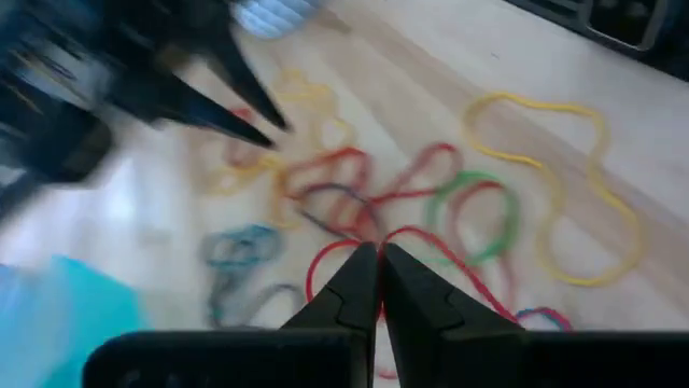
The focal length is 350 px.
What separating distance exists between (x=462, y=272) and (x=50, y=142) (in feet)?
0.72

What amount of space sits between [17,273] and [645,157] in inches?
24.60

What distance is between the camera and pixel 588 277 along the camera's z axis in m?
0.17

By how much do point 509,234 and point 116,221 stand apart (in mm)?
407

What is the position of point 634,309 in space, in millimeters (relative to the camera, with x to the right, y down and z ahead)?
(128, 50, 153)

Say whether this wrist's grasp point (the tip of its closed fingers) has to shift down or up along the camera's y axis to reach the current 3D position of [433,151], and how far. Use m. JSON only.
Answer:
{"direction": "up", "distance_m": 0.051}

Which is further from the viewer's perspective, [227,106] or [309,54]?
[227,106]

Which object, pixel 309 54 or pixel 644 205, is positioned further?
pixel 309 54

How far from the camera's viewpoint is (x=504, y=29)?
0.27 meters

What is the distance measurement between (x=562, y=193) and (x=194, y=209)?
30.5cm

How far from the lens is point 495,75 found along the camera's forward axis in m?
0.25

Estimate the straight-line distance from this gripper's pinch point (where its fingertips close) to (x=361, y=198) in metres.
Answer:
0.14

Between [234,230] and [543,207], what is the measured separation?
0.759 feet

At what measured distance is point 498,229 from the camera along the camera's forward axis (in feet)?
0.65

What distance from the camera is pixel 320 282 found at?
23.4 centimetres

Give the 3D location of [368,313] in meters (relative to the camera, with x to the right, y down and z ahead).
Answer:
(0.004, 0.021, 0.063)

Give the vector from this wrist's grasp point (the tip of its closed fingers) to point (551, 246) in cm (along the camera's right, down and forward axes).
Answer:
(9.6, 0.6, 7.1)

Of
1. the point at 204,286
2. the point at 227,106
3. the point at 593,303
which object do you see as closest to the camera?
the point at 593,303

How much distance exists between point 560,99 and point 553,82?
0.61 inches

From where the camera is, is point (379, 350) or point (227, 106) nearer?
point (379, 350)

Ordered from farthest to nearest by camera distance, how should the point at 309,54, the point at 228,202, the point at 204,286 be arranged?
1. the point at 309,54
2. the point at 228,202
3. the point at 204,286

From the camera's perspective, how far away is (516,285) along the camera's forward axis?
179 millimetres

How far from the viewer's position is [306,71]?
14.24 inches

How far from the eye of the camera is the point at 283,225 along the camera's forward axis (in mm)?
273

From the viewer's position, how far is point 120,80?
0.583ft

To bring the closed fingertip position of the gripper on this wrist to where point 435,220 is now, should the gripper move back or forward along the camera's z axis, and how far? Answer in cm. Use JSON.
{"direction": "forward", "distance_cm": 10.7}

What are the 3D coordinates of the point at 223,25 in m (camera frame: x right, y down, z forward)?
(-0.069, -0.095, 0.192)
